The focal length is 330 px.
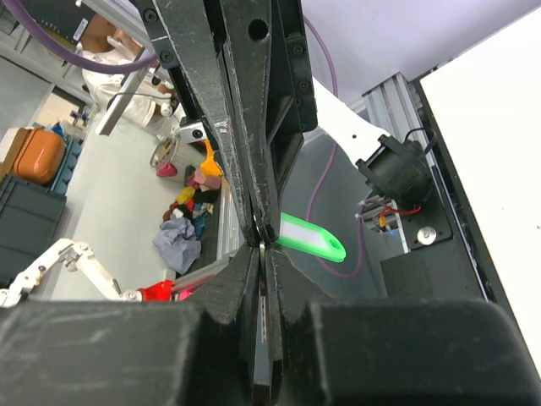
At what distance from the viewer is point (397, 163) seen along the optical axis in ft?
1.533

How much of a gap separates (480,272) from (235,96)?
0.475m

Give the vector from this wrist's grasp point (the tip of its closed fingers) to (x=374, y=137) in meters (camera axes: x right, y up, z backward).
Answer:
(0.155, 0.112, -0.332)

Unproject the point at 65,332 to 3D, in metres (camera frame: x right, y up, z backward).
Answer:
(-0.019, -0.012, -0.031)

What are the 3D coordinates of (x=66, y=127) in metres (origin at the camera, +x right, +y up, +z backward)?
(-1.506, 0.555, -2.454)

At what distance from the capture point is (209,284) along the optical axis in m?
0.089

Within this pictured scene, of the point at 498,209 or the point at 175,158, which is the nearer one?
the point at 498,209

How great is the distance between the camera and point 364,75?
0.714 m

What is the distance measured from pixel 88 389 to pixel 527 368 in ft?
0.128

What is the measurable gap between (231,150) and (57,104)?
3.032 m

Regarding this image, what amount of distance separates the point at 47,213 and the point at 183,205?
2.909 ft

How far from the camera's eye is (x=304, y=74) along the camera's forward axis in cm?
17.0

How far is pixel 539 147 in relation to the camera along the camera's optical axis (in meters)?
0.469

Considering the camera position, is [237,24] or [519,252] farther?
[519,252]

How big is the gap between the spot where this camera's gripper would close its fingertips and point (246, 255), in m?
0.033

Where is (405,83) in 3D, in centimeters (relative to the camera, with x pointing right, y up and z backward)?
(28.6, 24.8, -69.2)

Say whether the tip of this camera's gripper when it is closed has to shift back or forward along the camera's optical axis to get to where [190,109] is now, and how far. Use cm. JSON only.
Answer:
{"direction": "forward", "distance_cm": 4.0}

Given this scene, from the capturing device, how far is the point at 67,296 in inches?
72.63

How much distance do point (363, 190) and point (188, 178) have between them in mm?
2181

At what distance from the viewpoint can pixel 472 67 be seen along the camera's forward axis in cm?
59.8

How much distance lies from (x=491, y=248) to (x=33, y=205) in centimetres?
218.2

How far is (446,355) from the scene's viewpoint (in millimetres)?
30

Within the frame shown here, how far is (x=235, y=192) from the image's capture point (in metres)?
0.129

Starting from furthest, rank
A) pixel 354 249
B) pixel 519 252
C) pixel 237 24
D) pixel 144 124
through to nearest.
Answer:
pixel 144 124
pixel 354 249
pixel 519 252
pixel 237 24

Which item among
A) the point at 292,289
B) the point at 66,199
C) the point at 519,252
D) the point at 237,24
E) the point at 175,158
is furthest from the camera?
the point at 175,158

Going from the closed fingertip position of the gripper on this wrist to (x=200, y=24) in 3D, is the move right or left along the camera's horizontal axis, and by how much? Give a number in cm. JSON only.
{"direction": "left", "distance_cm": 2.4}

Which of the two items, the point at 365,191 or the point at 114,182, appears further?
the point at 114,182
